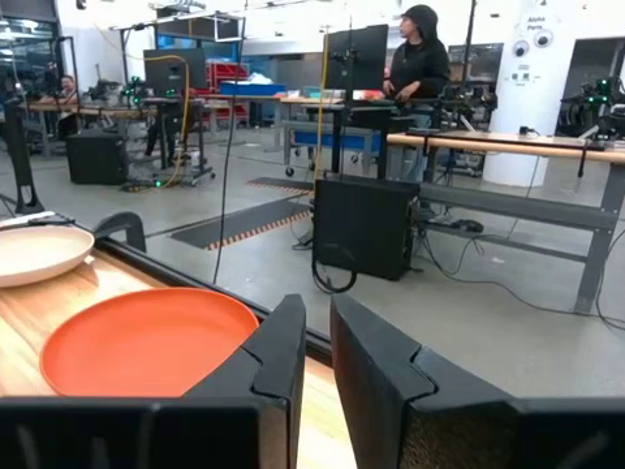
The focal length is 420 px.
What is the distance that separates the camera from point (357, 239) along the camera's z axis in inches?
100.09

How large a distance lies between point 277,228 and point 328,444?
9.898 feet

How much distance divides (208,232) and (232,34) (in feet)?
9.429

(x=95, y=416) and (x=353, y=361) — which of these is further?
(x=353, y=361)

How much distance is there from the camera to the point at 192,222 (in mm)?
3310

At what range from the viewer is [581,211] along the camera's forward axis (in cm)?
224.9

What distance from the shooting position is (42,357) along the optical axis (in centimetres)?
35.7

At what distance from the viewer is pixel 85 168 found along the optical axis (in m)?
4.228

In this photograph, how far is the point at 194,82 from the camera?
4.102 m

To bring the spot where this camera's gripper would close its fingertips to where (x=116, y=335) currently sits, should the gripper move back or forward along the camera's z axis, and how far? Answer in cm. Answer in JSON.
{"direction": "forward", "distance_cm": 31.3}

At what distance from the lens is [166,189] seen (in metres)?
4.260

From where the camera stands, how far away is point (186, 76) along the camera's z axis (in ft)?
13.151

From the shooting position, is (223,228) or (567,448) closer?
(567,448)

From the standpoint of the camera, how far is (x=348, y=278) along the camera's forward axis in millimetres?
2546

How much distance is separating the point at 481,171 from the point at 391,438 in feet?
13.882

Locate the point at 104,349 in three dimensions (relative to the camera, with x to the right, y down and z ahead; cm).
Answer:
(-20.7, 11.5, 40.2)

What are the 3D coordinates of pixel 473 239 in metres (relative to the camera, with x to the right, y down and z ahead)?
(1.080, 0.031, 2.917)

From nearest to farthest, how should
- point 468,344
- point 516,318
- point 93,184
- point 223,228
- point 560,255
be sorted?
point 468,344 < point 516,318 < point 560,255 < point 223,228 < point 93,184

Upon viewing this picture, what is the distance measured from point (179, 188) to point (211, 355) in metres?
4.201

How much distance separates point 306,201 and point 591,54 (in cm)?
307.7

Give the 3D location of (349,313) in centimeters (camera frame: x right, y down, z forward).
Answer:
(0.8, 1.7, 9.3)

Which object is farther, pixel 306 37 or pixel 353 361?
pixel 306 37

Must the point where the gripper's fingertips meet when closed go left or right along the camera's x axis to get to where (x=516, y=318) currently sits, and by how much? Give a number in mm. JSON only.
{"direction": "right", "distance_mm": 1023}

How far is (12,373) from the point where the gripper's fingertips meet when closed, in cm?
40.1

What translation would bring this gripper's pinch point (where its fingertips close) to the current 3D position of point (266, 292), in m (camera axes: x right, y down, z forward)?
(-0.259, 0.298, 2.178)

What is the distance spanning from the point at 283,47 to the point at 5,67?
10.443 ft

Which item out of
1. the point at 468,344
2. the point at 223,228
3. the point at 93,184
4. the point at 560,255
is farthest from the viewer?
the point at 93,184
